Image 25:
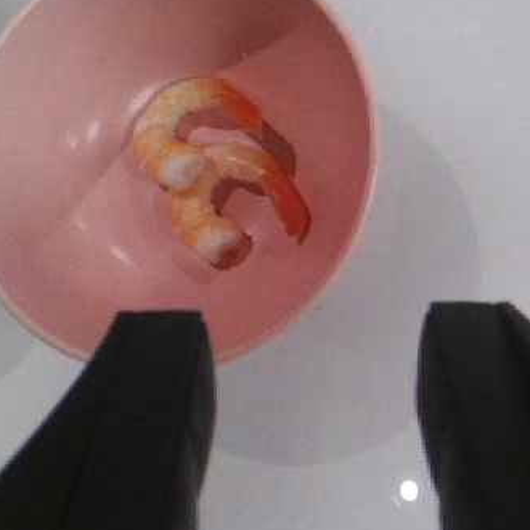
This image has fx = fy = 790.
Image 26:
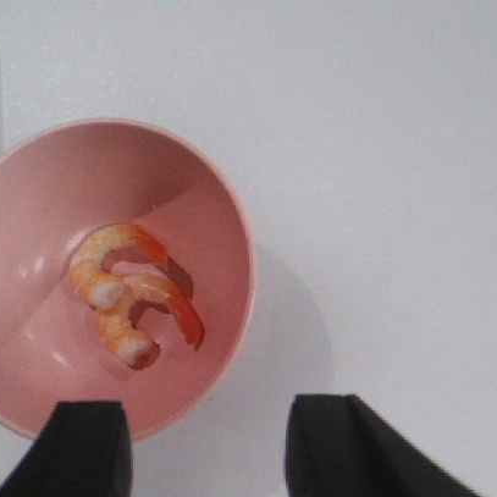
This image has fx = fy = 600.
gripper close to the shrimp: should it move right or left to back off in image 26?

right

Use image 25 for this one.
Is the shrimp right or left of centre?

left

